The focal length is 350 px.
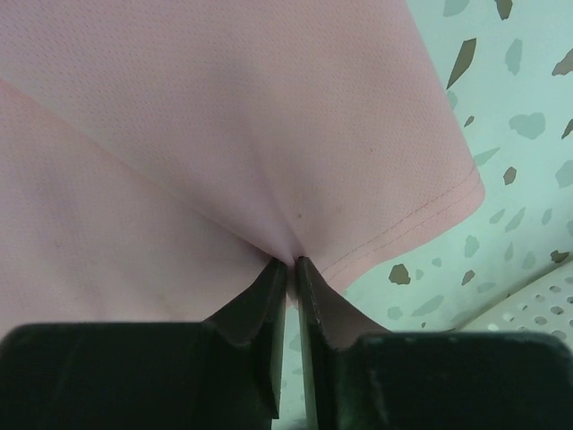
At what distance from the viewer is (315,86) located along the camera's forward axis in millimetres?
117

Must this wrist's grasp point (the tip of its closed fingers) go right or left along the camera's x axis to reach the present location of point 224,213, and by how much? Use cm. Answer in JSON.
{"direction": "left", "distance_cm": 2.4}

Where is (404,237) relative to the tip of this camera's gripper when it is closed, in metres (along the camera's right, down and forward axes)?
(0.051, -0.010, 0.009)

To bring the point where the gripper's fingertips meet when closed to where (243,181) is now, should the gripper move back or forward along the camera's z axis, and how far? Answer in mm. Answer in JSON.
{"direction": "back", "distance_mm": 22}

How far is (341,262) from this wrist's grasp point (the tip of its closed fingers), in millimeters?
26

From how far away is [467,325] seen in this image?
0.226m

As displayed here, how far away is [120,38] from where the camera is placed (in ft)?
0.308

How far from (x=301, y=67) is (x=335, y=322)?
0.080m

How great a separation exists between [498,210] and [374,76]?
112 mm

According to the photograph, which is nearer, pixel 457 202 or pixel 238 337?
pixel 238 337

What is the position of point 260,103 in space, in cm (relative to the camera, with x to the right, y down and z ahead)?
(-1.1, -3.8, 11.5)

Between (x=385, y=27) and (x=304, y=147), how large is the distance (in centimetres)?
4.7

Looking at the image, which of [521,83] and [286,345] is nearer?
[521,83]

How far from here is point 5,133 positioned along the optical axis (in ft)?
0.318

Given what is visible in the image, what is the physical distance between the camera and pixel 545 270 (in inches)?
9.21

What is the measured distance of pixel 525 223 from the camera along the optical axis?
7.82 inches

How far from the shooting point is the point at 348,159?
0.443ft

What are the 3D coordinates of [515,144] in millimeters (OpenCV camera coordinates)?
(104, -36, 164)

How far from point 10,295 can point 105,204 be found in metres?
0.048

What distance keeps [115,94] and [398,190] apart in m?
0.109

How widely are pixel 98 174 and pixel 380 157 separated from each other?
10.0 centimetres

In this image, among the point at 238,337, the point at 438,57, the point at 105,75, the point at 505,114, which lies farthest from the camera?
the point at 505,114

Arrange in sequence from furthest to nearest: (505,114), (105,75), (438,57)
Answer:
(505,114)
(438,57)
(105,75)

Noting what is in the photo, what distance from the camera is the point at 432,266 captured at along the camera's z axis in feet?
0.630

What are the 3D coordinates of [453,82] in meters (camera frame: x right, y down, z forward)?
(0.062, -0.054, 0.136)

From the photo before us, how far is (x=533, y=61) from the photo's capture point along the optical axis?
14.3cm

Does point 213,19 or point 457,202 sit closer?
point 213,19
